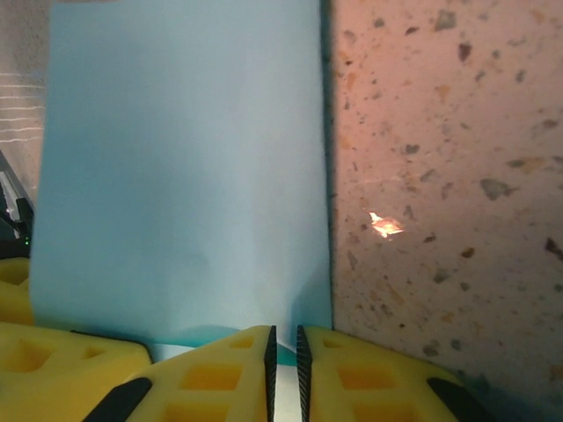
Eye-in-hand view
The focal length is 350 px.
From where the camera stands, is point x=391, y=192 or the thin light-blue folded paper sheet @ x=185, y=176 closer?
point x=391, y=192

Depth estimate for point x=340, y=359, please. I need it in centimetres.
roughly 7.0 cm

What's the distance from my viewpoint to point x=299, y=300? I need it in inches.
roughly 3.5 in

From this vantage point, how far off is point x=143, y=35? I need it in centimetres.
roughly 10.1 cm

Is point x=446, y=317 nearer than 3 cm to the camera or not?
no

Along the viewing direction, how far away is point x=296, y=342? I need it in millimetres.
roughly 95 mm

